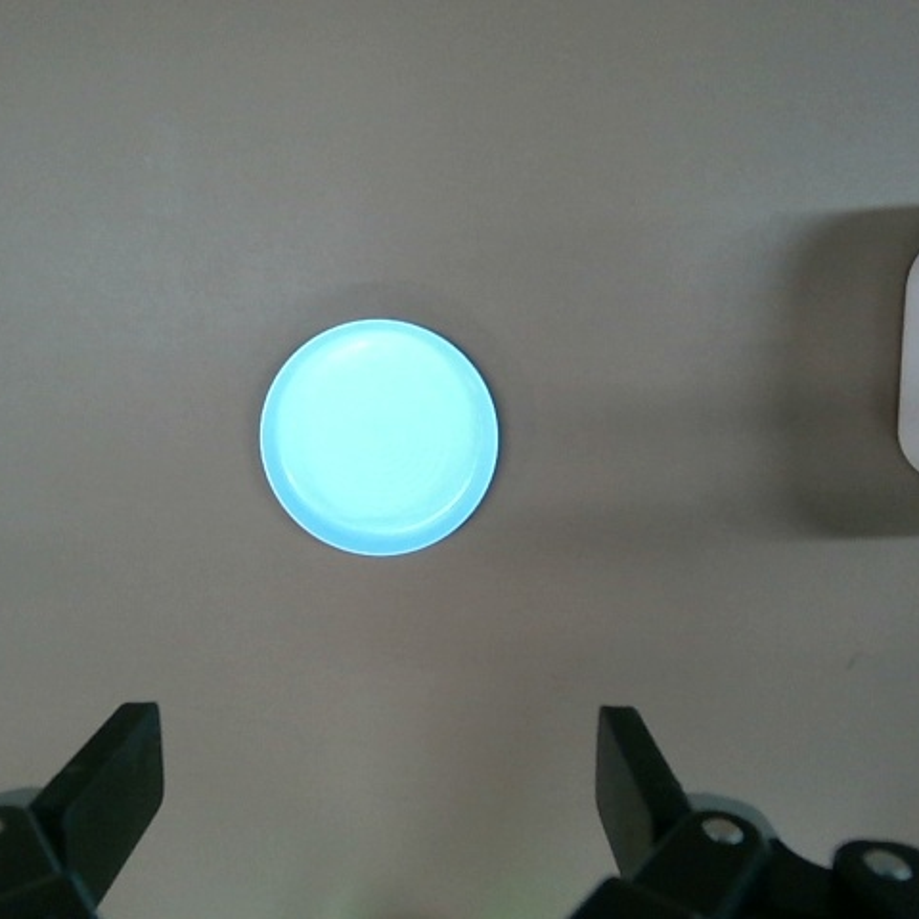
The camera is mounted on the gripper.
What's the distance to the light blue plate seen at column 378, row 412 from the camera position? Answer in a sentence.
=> In this image, the depth of the light blue plate seen at column 378, row 412 is roughly 23.2 inches.
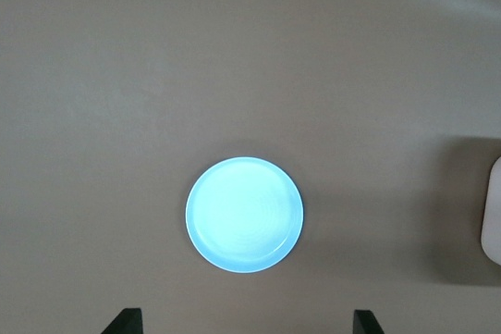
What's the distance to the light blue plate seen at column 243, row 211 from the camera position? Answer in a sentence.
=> In this image, the depth of the light blue plate seen at column 243, row 211 is roughly 22.9 inches.
